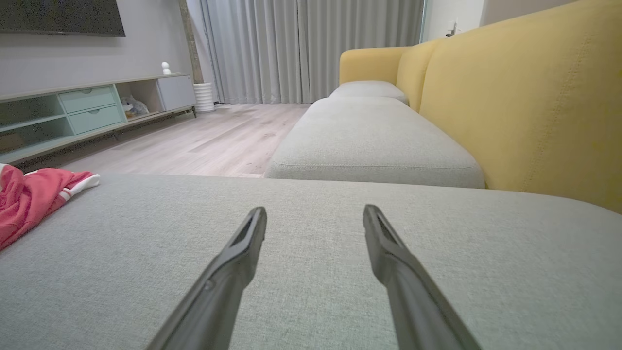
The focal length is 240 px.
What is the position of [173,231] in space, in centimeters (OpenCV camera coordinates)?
(-17.6, 4.7, 30.5)

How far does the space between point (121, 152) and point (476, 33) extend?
91.37 inches

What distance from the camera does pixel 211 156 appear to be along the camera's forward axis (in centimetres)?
168.6

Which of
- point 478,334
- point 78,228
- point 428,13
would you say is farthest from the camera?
point 428,13

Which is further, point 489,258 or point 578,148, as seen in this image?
point 578,148

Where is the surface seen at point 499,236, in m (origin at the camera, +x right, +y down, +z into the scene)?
(0.223, 0.050, 0.278)

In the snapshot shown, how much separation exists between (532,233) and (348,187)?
0.250m

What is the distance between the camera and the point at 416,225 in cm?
29.9

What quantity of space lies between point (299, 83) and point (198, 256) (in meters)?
3.673

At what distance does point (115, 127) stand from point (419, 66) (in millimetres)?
2362

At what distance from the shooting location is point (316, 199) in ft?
1.217

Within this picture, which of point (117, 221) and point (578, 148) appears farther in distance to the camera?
point (578, 148)

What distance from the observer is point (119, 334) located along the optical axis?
19.2cm

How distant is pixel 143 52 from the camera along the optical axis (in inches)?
98.71

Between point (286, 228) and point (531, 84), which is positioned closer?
point (286, 228)

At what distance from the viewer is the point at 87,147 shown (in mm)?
2036

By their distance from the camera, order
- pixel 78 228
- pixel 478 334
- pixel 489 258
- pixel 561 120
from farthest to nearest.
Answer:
pixel 561 120
pixel 78 228
pixel 489 258
pixel 478 334

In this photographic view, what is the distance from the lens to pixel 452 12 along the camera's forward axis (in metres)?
1.819

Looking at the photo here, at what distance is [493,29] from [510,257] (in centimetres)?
80.0

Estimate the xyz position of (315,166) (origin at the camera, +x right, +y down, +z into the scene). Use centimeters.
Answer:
(1.1, -7.0, 61.1)

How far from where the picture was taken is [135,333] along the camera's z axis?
0.192m

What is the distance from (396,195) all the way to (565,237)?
21.0cm

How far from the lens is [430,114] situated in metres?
1.196
